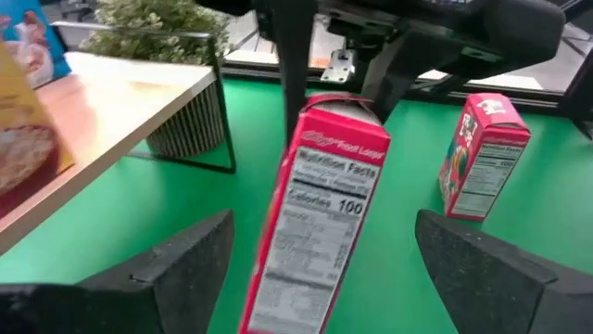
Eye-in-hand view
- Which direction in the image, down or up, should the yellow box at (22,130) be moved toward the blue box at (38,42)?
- Up
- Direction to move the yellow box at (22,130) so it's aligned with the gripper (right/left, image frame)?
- Right
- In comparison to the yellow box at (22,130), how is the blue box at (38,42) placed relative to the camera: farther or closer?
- Farther
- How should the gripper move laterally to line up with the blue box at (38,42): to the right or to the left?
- Left
